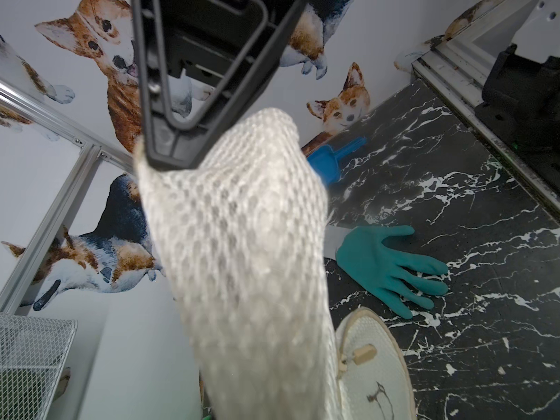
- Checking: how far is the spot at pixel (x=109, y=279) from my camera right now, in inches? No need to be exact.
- Its depth is about 21in.
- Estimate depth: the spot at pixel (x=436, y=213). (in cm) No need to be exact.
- That's 42cm.
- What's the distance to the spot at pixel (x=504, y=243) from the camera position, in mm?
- The spot at pixel (x=504, y=243) sits about 353mm away.
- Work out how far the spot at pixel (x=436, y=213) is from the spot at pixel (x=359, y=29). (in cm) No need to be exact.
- ~39cm
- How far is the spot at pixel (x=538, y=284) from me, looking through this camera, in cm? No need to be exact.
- It's about 32cm away.
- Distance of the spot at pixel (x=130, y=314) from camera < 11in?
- nope
